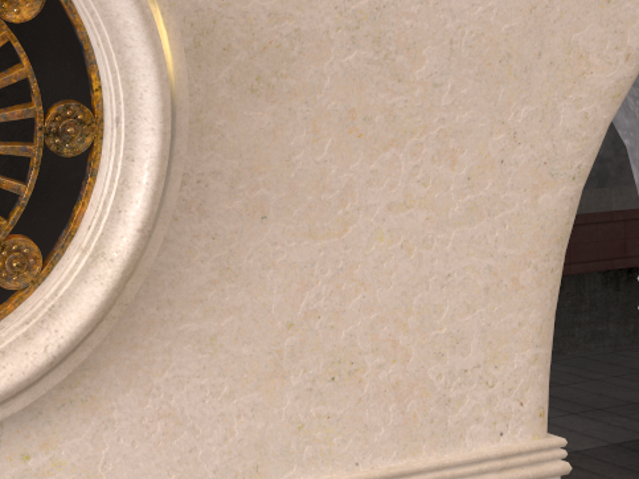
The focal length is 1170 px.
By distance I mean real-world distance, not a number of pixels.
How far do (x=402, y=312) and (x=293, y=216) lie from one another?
15.5 inches

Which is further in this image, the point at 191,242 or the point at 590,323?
the point at 590,323

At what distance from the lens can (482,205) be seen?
9.29 ft

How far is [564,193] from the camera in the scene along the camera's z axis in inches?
116

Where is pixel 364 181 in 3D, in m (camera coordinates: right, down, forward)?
(0.10, -0.13, 2.65)

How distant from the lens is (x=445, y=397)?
9.50 feet

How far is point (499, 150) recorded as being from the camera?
9.19 feet

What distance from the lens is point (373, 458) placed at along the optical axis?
282 centimetres

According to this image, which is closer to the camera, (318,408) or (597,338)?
(318,408)

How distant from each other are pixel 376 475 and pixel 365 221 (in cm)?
61

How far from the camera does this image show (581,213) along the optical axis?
13.6 m

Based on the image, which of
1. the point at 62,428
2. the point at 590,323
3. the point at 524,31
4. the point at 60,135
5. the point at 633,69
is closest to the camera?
the point at 60,135

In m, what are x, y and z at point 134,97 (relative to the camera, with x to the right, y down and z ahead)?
(-0.36, -0.27, 2.24)

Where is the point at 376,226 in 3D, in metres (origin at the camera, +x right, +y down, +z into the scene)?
(0.13, -0.03, 2.70)

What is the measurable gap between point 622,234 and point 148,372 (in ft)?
39.3

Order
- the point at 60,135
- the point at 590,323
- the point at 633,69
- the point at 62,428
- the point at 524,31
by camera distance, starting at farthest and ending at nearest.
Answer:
the point at 590,323
the point at 633,69
the point at 524,31
the point at 62,428
the point at 60,135

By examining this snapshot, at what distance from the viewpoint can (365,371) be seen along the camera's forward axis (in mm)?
2774

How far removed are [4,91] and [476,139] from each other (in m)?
1.08

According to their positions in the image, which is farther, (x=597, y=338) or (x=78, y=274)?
(x=597, y=338)

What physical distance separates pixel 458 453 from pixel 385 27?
108 centimetres

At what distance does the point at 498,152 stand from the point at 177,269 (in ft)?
2.71

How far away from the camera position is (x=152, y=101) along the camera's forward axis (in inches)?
88.1

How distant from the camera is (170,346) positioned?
8.27 ft
